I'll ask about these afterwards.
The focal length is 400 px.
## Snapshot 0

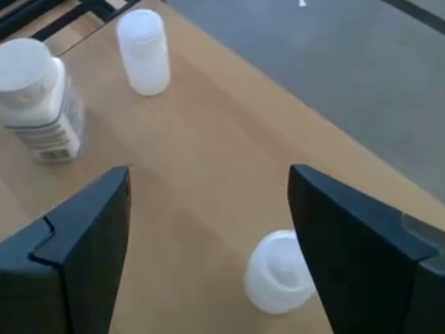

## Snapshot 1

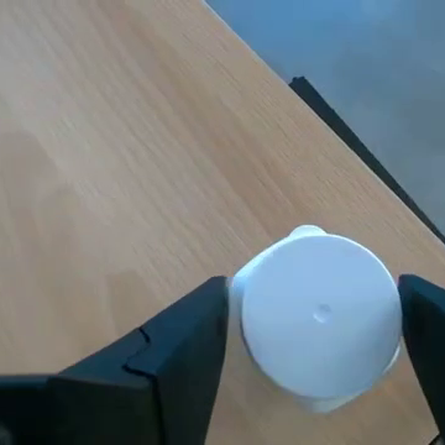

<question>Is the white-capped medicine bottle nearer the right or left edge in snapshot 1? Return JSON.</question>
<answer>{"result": "right"}</answer>
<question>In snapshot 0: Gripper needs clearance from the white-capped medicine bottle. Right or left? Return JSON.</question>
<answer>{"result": "right"}</answer>
